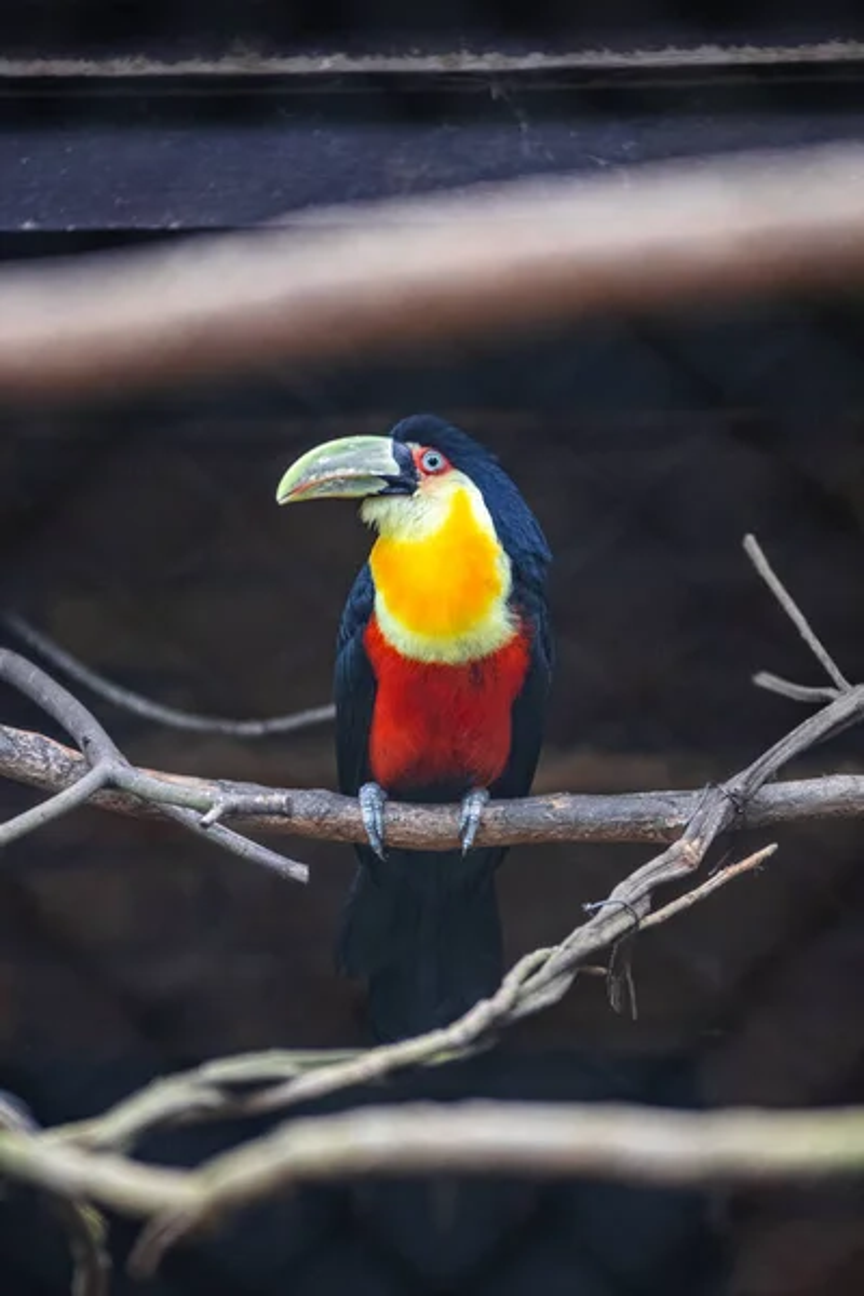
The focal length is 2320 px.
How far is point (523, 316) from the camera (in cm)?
61.5
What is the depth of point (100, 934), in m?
1.491
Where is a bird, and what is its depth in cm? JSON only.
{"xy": [433, 700], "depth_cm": 130.1}
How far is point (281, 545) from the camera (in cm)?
147.4
